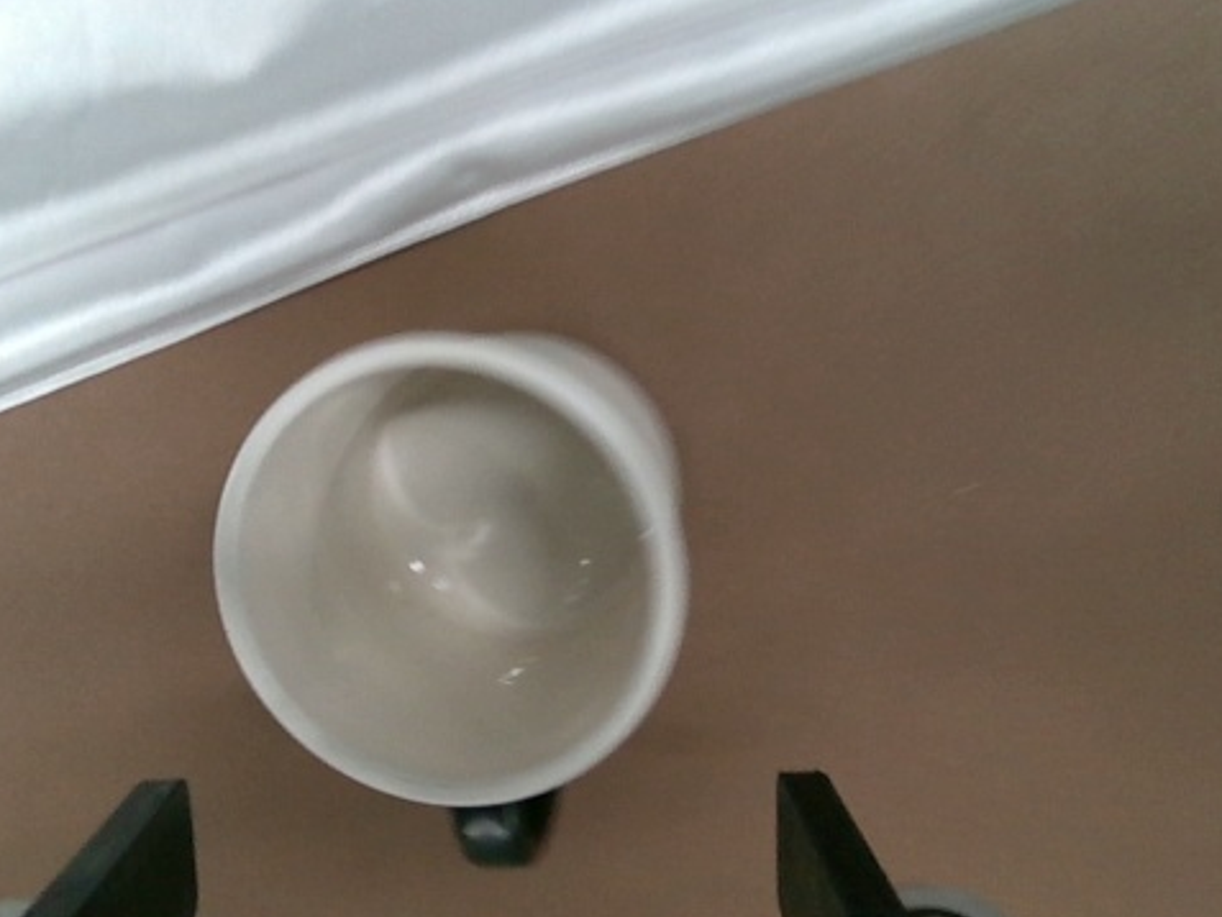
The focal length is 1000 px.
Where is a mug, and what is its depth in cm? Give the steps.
Position in the image: (452, 564)
Edges: (256, 423), (661, 693)
Apparent size = √((661 - 256)² + (693 - 423)²) = 487 px
Real size ≈ 12.9 cm
Depth = focal length × real size / apparent size = 1000 × 12.9 / 487 = 26.5 cm
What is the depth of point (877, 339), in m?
0.258
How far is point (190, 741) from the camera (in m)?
0.303
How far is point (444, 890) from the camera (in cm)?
30.1
